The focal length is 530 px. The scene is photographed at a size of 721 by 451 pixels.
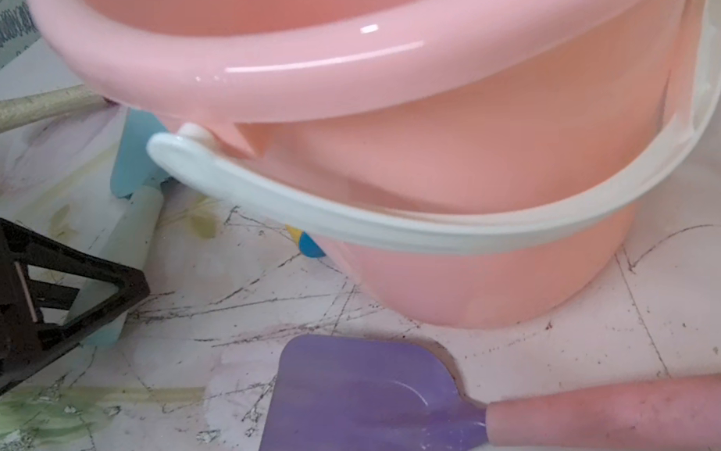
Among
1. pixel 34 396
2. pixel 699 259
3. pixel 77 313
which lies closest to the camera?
pixel 699 259

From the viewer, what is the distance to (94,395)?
1.065 ft

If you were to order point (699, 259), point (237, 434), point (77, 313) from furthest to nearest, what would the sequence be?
point (77, 313)
point (237, 434)
point (699, 259)

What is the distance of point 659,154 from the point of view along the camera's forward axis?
14.6cm

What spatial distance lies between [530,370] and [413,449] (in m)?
0.063

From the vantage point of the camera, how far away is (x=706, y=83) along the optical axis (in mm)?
157

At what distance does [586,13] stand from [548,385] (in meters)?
0.179

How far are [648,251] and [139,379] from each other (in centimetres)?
28.1

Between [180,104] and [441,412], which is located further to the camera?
[441,412]

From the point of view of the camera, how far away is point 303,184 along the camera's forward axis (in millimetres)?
133

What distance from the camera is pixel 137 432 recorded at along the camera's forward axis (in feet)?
0.986

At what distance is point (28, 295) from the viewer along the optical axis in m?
0.253

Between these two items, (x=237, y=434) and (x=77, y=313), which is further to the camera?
(x=77, y=313)

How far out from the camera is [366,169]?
13.4 centimetres

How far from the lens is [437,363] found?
0.247m

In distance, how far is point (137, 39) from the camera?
0.125 meters

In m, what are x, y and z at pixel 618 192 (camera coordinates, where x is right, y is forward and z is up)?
(0.073, 0.137, 0.009)

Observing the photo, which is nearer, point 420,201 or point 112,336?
point 420,201

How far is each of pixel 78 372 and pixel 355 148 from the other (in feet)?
0.909

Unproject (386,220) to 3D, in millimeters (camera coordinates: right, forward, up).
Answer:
(7, 121, 1)

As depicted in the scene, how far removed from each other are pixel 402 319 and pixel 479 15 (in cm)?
20.2

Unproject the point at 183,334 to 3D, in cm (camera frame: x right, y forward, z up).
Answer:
(-9.4, 32.6, -5.7)

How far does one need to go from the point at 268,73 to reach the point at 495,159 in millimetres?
59
